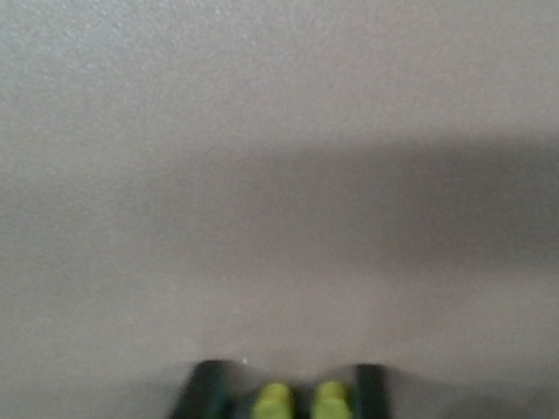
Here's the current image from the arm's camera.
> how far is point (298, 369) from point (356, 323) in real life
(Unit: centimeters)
Approx. 1.9 cm.
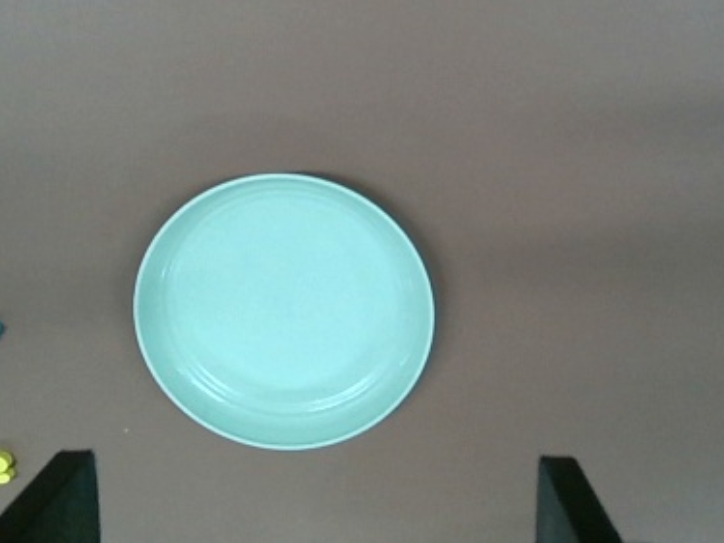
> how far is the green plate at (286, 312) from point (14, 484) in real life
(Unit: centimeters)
Approx. 25.8 cm.
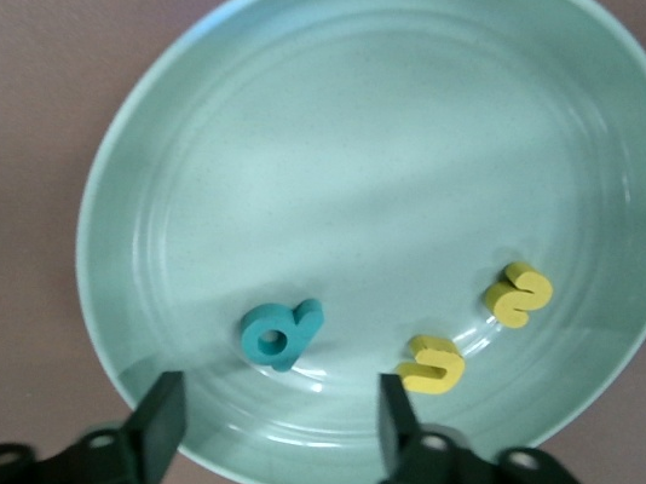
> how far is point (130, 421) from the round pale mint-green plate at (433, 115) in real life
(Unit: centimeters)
Approx. 12.8 cm.
